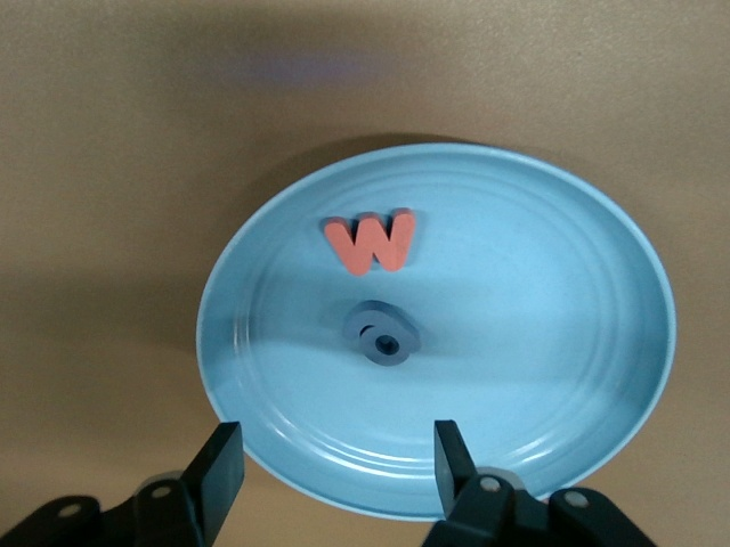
Compute the depth difference, the surface at (81, 178) minus the surface at (154, 517). [centimeters] Answer in JSON.
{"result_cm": 8.1}
Need depth of the surface at (599, 447) from the camera. [centimeters] Answer in JSON.
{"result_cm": 20.5}
Of the light blue plate at pixel (570, 342) and the surface at (54, 521), which one is farther from the camera? Answer in JSON.
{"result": "light blue plate at pixel (570, 342)"}
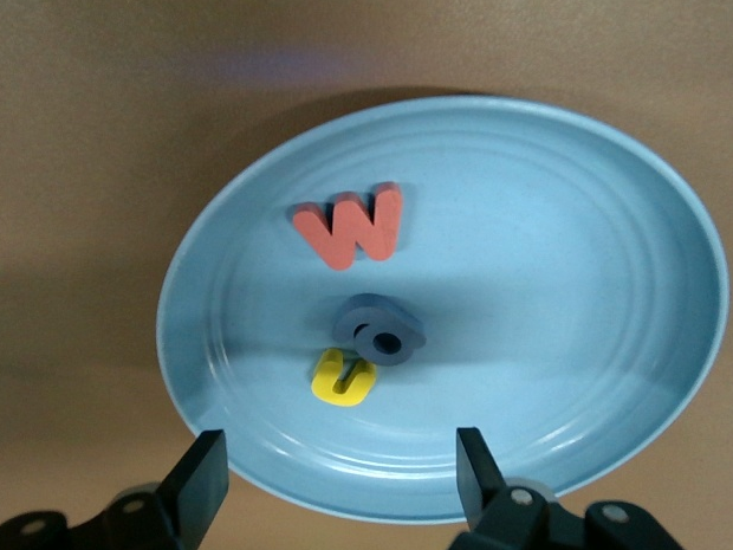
Need depth of the small yellow letter at pixel (348, 382) from the camera. [centimeters] Answer in JSON.
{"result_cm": 18.9}
Of the surface at (397, 71) and the dark blue letter at pixel (378, 331), which one is farther from the camera? Answer in JSON.
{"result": "dark blue letter at pixel (378, 331)"}
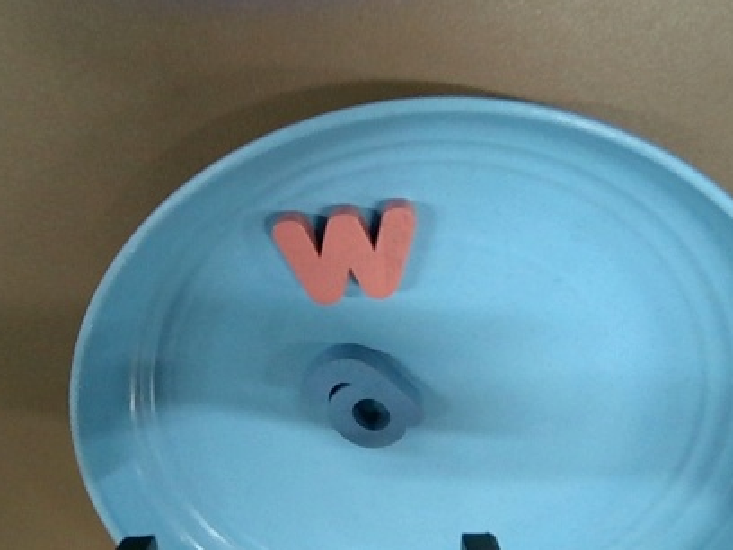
Need depth of the surface at (390, 204) from the camera. [centimeters] Answer in JSON.
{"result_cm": 17.5}
